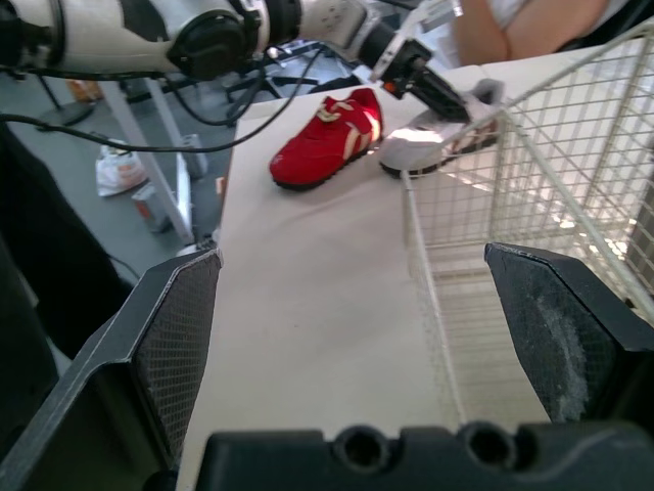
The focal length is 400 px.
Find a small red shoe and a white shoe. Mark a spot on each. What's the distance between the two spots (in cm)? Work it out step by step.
Small red shoe: pixel (343, 130), depth ~ 44.5 cm
White shoe: pixel (407, 148), depth ~ 42.0 cm
Difference across the image ~ 7.1 cm
Depth difference = 44.5 - 42.0 = 2.5 cm
Straight-line distance = sqrt(difference across the image**2 + depth difference**2) = sqrt(7.1**2 + 2.5**2) = 7.5 cm
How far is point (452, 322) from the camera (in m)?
0.303
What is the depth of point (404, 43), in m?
0.404
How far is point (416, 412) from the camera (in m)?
0.256
